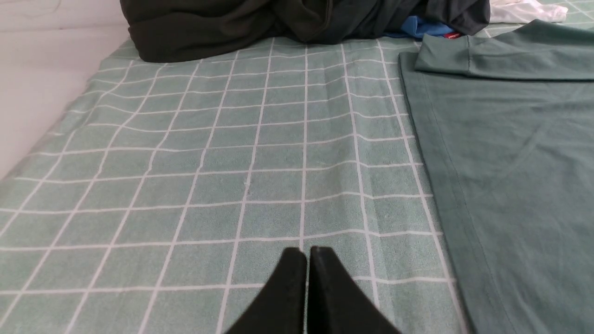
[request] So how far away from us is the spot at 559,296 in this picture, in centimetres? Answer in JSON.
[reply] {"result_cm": 25.2}
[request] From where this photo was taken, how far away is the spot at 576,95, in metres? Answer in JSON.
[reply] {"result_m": 0.414}
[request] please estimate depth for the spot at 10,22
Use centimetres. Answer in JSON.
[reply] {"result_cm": 74.3}
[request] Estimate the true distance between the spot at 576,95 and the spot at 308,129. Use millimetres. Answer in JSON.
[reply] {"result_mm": 266}
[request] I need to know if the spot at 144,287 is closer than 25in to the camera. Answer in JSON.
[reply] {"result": true}
